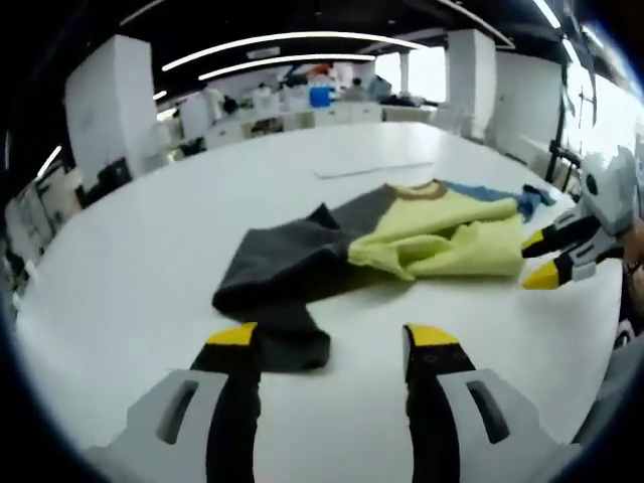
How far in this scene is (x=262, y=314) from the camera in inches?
7.38

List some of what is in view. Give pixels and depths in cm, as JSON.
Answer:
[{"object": "dark grey sleeve", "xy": [292, 347], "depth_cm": 16.2}, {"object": "white table", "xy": [151, 262], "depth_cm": 25.4}]

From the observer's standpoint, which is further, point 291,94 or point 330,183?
point 291,94

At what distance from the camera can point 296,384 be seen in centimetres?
13.6

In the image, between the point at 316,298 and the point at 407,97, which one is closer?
the point at 316,298

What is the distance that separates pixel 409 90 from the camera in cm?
445.8

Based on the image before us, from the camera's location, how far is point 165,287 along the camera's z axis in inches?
8.50

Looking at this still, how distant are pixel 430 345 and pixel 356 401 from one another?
87mm

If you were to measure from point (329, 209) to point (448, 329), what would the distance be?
235 millimetres

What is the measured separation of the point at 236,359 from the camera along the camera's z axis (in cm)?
7.3

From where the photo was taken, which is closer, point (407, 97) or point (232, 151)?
point (232, 151)

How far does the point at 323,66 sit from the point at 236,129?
483.0cm

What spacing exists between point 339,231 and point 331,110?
215.6cm

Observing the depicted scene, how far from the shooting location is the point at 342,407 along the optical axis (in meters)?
0.12

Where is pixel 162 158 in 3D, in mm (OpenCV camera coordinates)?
(-2014, -953, 1850)

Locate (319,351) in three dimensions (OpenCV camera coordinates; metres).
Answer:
(-0.009, 0.092, 0.157)

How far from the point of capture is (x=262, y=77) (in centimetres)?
454.7

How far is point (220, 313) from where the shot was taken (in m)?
0.19
